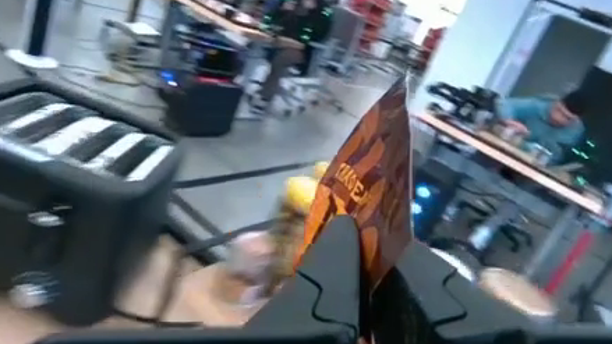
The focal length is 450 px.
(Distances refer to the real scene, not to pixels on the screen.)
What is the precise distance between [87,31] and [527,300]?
434.0 centimetres

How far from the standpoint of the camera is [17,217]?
17.40 inches

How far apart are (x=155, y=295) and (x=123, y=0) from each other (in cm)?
436.1

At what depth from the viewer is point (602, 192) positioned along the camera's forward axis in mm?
2786

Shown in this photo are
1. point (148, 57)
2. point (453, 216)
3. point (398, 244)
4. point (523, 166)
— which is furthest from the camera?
point (148, 57)

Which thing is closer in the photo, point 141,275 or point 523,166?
point 141,275

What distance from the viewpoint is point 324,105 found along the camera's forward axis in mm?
5076

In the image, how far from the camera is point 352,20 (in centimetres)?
407.6

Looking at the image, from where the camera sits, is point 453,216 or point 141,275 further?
point 453,216

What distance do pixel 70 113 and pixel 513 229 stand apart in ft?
11.247

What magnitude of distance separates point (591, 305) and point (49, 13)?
4.067 meters

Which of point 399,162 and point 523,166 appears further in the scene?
point 523,166

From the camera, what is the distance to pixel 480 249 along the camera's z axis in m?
3.127

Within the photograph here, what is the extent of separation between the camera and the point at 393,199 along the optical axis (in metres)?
0.085

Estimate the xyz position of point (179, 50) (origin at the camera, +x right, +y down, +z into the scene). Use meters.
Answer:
(-0.969, -0.929, 3.435)

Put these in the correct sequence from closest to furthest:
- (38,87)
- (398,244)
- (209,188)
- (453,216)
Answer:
(398,244)
(38,87)
(209,188)
(453,216)

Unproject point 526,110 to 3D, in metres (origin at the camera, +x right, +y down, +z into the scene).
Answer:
(1.570, -0.438, 3.163)

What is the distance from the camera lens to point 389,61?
4.654 metres

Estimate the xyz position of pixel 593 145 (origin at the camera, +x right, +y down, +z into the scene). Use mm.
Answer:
(1913, -176, 2947)

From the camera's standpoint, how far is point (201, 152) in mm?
2824

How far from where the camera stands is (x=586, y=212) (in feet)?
8.761

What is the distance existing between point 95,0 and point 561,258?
446.2 centimetres

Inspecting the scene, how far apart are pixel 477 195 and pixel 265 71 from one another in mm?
1957
